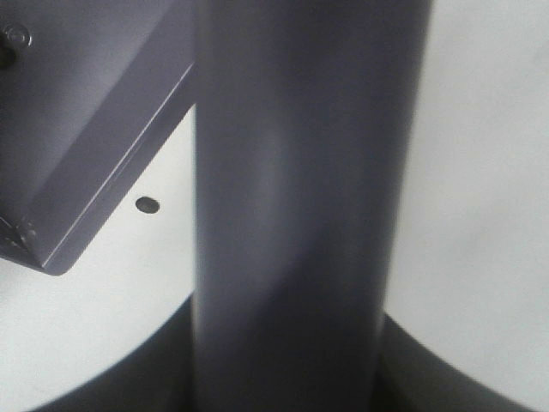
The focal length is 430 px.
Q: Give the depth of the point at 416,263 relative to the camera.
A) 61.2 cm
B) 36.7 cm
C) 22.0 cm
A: C
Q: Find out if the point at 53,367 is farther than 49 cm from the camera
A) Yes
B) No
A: B
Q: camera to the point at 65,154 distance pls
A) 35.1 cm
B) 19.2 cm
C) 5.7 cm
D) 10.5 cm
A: B
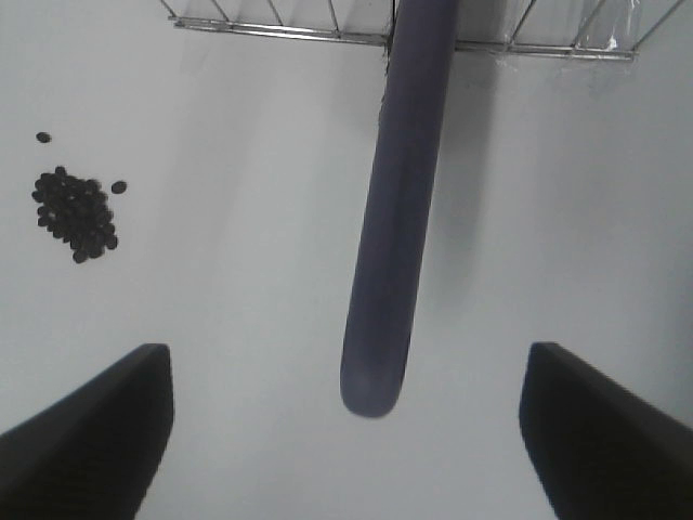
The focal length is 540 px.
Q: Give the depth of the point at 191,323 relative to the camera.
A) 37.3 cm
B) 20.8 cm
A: A
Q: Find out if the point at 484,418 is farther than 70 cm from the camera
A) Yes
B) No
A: B
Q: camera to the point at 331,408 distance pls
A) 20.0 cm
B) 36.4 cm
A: B
